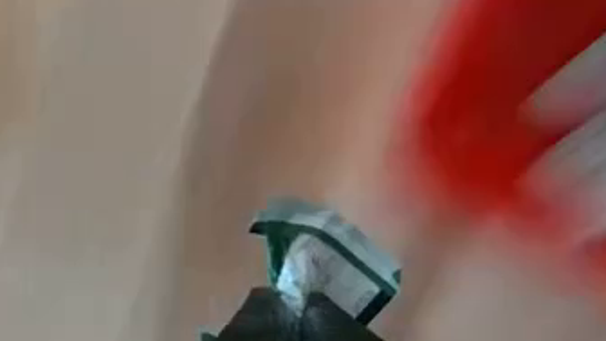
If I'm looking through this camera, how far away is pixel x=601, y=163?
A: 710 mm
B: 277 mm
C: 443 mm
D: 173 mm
D
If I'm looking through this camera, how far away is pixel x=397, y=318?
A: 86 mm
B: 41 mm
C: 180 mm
C
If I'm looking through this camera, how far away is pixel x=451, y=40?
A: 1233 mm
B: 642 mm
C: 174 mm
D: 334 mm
C
